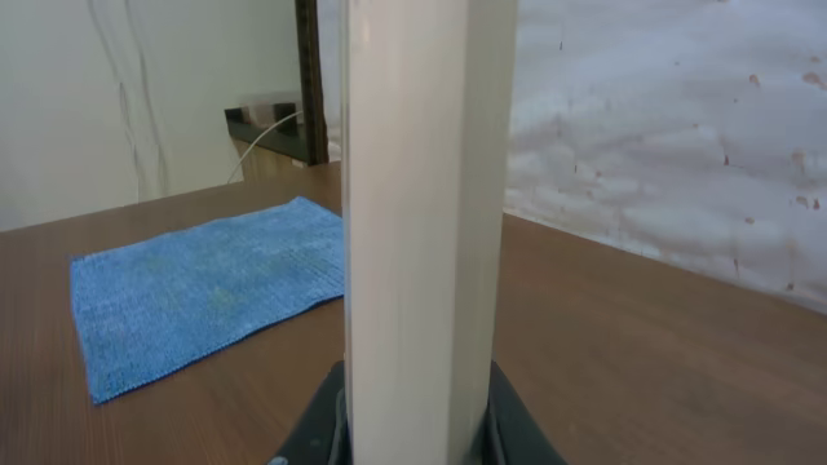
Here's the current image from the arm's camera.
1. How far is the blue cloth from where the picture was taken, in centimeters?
roughly 39.6 cm
